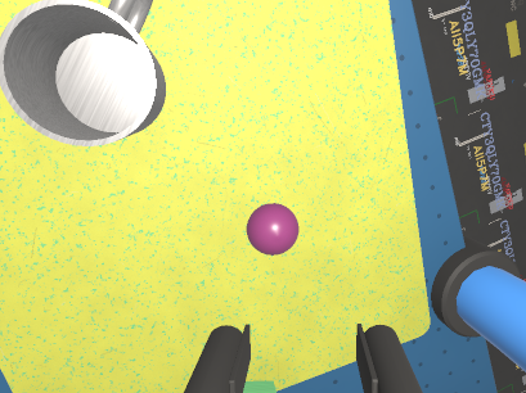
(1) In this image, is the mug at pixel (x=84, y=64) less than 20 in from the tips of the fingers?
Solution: yep
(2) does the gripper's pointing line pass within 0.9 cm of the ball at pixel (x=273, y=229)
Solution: nope
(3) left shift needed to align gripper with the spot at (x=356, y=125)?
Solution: nope
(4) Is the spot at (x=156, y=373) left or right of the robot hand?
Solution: left
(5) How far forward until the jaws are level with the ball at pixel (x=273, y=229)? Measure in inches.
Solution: 5.7 in
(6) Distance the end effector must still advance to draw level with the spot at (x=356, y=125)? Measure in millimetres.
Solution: 199 mm
